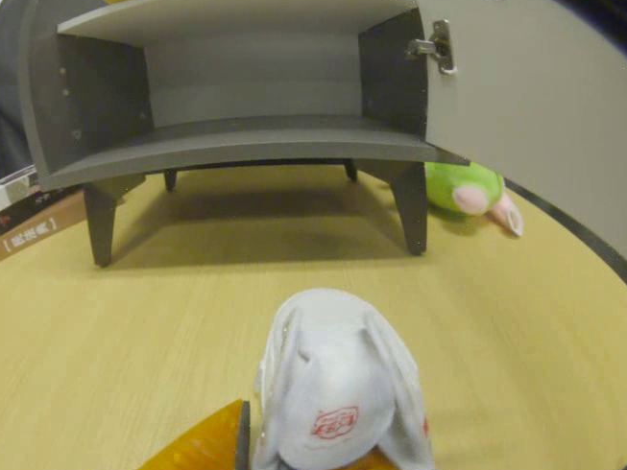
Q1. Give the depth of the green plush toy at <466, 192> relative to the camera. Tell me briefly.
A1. Measured from the camera, the green plush toy at <466, 192> is 35.2 cm away.

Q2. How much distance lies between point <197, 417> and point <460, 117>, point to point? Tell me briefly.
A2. Point <197, 417> and point <460, 117> are 29.5 cm apart.

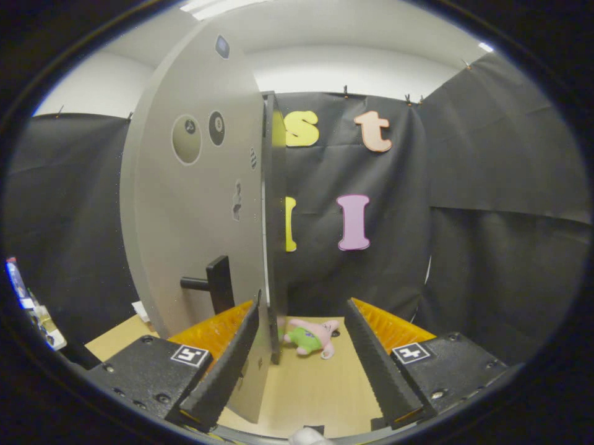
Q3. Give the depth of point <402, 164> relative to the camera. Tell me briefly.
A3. Measured from the camera, point <402, 164> is 78.5 cm away.

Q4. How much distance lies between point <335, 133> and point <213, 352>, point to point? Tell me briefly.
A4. Point <335, 133> and point <213, 352> are 91.9 cm apart.

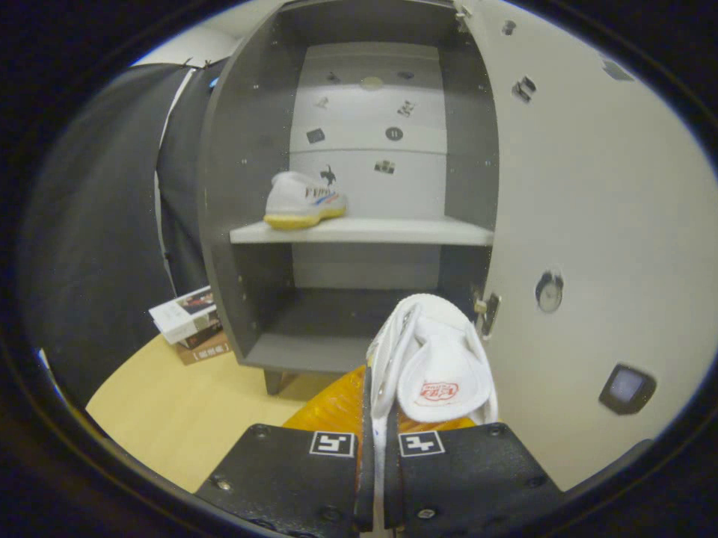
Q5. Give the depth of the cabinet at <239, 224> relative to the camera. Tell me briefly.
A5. Measured from the camera, the cabinet at <239, 224> is 31.4 cm away.

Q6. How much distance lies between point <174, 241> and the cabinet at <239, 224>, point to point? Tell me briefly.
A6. Point <174, 241> and the cabinet at <239, 224> are 76.7 cm apart.

